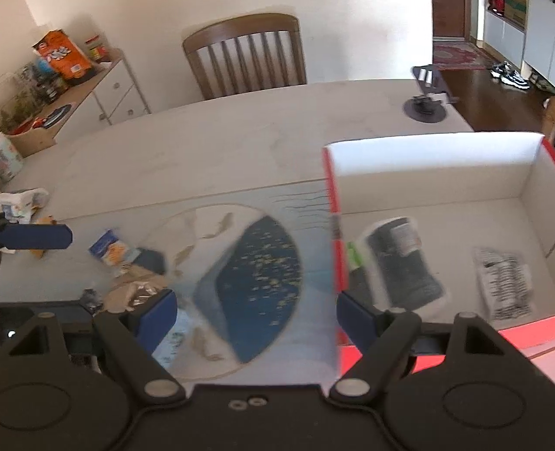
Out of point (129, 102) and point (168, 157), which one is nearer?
point (168, 157)

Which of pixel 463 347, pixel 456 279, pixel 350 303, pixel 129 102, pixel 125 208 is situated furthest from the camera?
pixel 129 102

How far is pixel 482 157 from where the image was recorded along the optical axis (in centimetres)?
28.8

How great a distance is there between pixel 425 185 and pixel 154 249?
1.122 feet

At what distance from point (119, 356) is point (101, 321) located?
0.019 m

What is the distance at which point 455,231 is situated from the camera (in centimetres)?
32.6

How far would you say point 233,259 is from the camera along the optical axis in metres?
0.369

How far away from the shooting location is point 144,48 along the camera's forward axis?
1.041 metres

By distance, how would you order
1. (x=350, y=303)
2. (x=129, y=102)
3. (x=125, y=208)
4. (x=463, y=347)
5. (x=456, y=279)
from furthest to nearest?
(x=129, y=102) > (x=125, y=208) > (x=456, y=279) > (x=350, y=303) > (x=463, y=347)

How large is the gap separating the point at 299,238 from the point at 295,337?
0.389 ft

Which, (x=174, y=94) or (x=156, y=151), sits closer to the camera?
(x=156, y=151)

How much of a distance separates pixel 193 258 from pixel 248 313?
0.342 ft

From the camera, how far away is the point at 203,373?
0.937ft

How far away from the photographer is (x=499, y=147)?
27.5 centimetres

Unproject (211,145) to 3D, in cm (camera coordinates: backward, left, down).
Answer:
(-52.7, 11.2, -13.6)

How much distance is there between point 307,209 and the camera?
396 millimetres

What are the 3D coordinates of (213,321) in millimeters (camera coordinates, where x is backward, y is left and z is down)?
(-322, 66, 101)

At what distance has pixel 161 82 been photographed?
113.3 centimetres

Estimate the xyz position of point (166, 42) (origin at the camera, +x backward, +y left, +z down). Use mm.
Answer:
(-1043, 427, -709)

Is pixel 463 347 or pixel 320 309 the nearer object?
pixel 463 347

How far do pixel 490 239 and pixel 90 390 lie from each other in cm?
38.2

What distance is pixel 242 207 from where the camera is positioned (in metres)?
0.419

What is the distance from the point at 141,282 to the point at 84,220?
0.801ft
